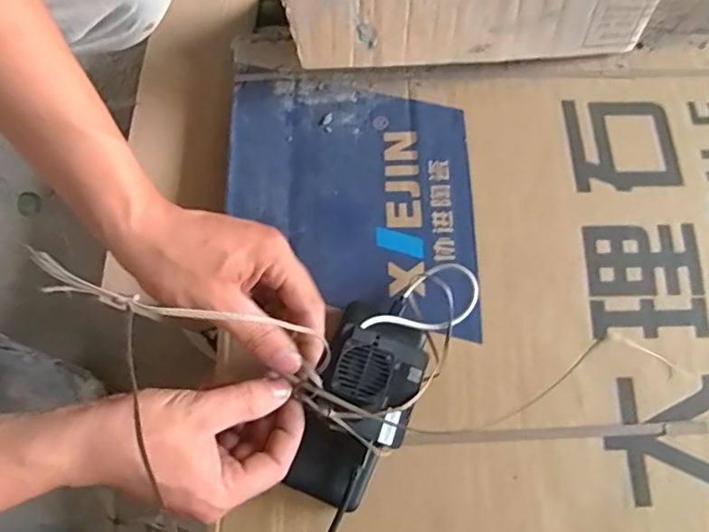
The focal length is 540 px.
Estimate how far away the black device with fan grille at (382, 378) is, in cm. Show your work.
Opposite edges: (407, 328), (374, 444)
Actual span ≈ 9.0 cm
Span in pixels = √((407 − 374)² + (444 − 328)²) = 121 px
Distance from the camera = focal length × actual span / span in pixels = 540 × 9.0 / 121 = 40.2 cm
